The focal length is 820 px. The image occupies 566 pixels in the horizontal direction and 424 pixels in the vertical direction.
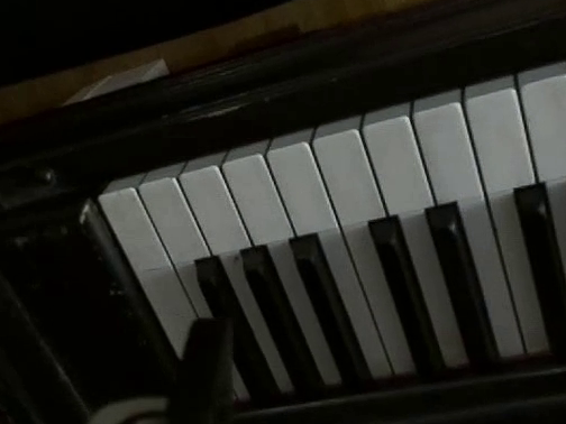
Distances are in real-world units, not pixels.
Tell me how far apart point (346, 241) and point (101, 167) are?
0.434ft

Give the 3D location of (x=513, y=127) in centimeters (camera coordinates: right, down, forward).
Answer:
(10.1, -3.7, 36.3)

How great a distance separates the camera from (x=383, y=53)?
1.265 feet

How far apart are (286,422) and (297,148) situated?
158 mm

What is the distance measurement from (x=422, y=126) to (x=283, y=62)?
0.281 feet

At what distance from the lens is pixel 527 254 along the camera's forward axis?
389 millimetres

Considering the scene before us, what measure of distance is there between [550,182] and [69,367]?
27.7cm

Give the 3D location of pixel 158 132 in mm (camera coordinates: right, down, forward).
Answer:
(-62, -39, 414)

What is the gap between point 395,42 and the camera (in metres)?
0.39

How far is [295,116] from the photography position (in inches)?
15.62

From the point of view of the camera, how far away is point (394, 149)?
0.38 metres

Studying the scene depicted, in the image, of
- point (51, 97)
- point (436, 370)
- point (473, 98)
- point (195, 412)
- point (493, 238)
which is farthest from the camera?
point (51, 97)

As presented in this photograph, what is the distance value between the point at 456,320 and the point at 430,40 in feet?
0.46

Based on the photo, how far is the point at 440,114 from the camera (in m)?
0.37

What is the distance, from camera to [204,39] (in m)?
1.16

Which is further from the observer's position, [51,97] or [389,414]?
[51,97]

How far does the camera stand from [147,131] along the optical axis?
41.6 centimetres

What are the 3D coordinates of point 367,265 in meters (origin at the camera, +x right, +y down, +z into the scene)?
(0.042, 0.027, 0.408)

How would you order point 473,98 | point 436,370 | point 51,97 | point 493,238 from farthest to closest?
point 51,97, point 436,370, point 493,238, point 473,98

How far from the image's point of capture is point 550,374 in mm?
405

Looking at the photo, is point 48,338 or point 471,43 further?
point 48,338

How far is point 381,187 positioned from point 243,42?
0.80 metres

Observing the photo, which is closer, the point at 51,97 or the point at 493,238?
the point at 493,238
